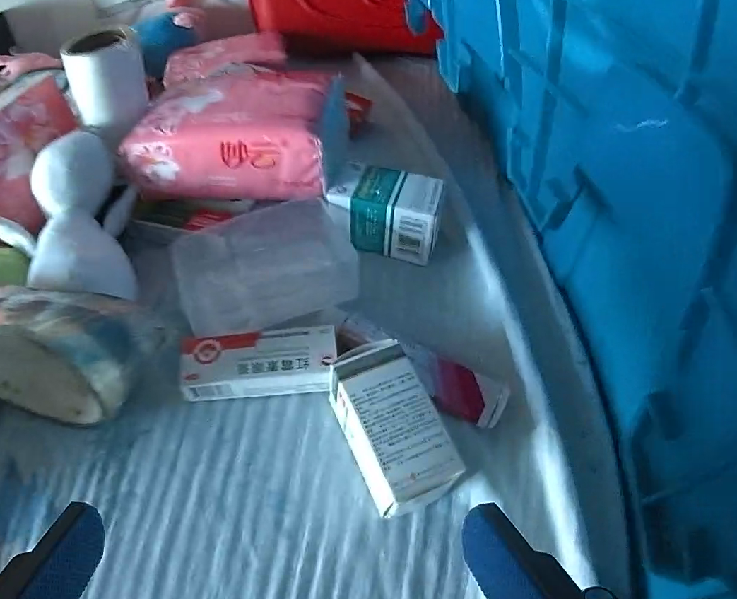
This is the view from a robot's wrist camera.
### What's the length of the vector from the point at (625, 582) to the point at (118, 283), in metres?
Approx. 0.271 metres

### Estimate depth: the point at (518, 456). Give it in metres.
Approx. 0.176 metres

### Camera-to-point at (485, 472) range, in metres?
Approx. 0.170 metres

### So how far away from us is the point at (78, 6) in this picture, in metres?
Approx. 0.374 metres

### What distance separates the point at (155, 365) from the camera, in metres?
Approx. 0.188 metres

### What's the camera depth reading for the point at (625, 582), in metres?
Approx. 0.139 metres

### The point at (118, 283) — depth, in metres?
Approx. 0.188 metres

